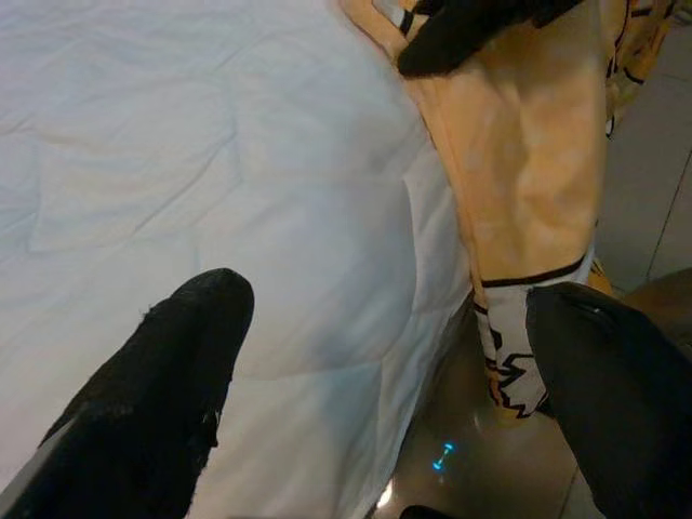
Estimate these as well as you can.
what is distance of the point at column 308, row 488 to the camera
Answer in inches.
Roughly 7.5 in
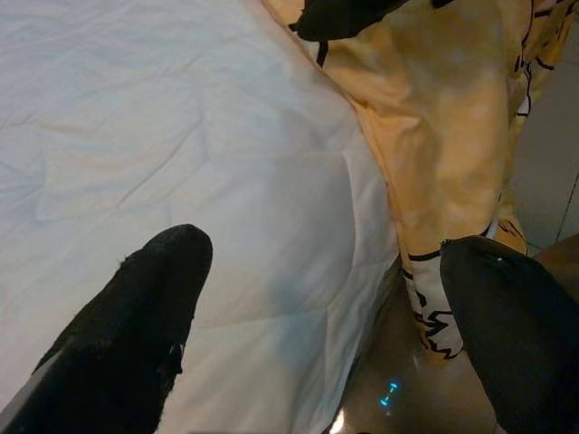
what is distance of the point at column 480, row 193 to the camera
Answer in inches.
Roughly 11.3 in
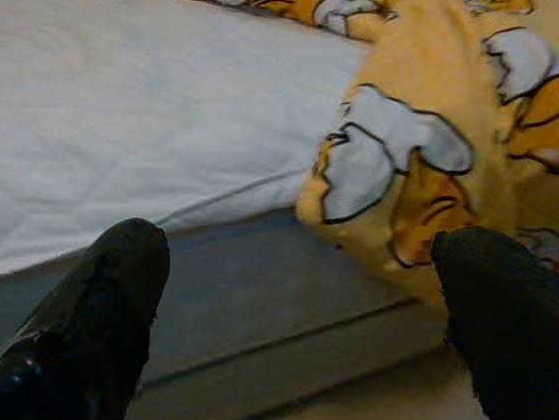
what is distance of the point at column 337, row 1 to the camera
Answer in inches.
Roughly 26.3 in
